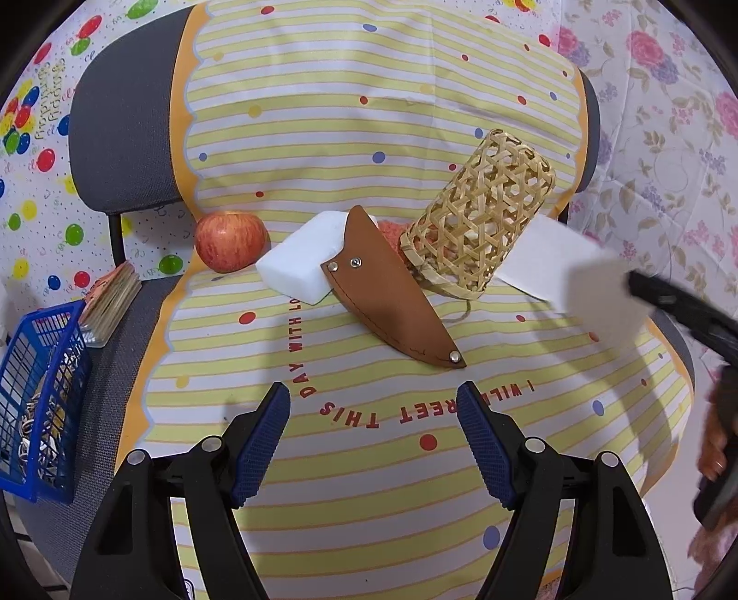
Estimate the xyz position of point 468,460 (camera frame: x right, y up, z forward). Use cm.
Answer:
(5.4, -8.1, 13.6)

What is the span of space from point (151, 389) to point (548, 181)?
329 mm

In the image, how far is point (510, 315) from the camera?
0.780 ft

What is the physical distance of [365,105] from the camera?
0.232m

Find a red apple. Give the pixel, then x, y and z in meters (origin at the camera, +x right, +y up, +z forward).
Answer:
[230, 240], at (-0.141, 0.074, 0.253)

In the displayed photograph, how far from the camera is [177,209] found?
376mm

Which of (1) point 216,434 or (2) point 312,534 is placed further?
(1) point 216,434

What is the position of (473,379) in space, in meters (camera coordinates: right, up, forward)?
(0.067, -0.043, 0.177)

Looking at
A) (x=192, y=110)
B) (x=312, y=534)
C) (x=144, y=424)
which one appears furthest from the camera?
(x=192, y=110)

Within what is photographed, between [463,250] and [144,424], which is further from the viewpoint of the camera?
[463,250]

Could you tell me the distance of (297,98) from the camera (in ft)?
0.701

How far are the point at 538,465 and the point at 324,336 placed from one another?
16.6cm

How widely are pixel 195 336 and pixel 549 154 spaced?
49.6cm

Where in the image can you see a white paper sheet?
(553, 267)

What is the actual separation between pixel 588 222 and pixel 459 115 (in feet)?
1.702

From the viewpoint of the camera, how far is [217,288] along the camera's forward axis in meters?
0.246

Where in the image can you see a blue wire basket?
(36, 396)

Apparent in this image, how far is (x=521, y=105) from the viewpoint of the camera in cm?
26.5

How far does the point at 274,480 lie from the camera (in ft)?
0.418

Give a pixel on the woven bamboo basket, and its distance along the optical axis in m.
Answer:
(479, 216), 0.192 m

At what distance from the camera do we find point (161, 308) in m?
0.228

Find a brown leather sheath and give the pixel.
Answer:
(392, 290)

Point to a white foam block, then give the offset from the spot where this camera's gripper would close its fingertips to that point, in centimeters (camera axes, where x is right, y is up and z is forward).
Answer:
(300, 263), offset (-5.7, 7.6, 9.2)
